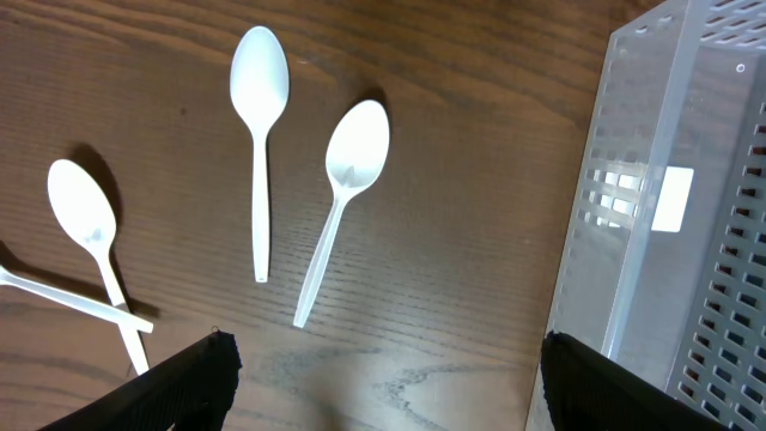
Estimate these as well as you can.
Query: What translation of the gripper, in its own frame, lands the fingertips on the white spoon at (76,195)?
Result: 20.2cm to the left; 2.6cm down; 16.0cm forward.
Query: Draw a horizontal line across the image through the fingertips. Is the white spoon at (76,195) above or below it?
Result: Above.
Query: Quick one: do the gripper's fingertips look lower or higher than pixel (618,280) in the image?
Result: Lower.
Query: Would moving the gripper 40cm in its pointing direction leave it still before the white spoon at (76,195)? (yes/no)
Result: No.
